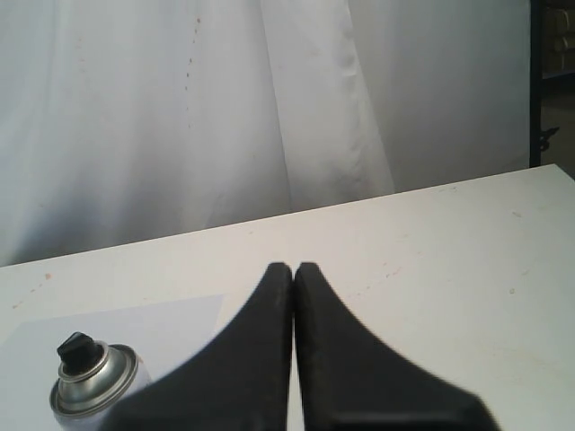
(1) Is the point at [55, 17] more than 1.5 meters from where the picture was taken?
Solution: Nope.
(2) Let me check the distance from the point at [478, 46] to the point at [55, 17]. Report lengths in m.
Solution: Around 0.669 meters.
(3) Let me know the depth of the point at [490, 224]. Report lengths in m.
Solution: Around 0.569 meters.
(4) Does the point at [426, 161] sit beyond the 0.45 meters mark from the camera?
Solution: Yep.
